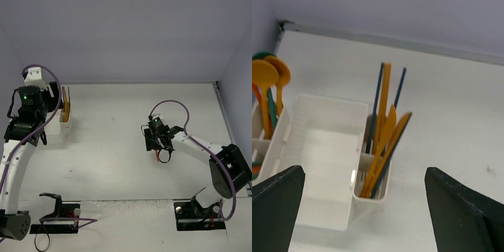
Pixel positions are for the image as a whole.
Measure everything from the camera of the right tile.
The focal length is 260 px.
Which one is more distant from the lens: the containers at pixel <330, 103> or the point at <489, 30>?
the point at <489, 30>
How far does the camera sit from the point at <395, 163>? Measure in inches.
19.2 in
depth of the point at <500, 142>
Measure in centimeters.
51.8 cm
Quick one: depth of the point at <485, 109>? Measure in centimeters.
55.0 cm
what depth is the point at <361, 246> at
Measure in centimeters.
42.2 cm
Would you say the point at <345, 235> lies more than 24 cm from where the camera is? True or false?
true
